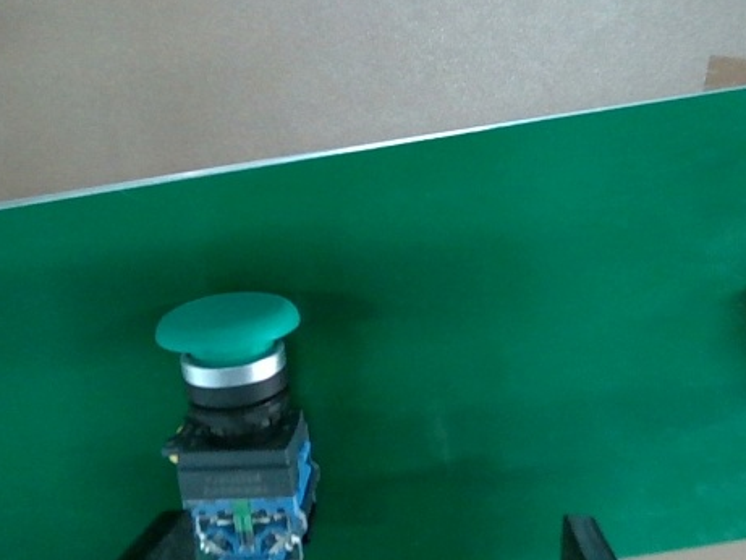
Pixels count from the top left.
Give an estimate of the overall length of the green-capped button at 228,329. In cm, please. Answer in JSON.
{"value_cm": 4}
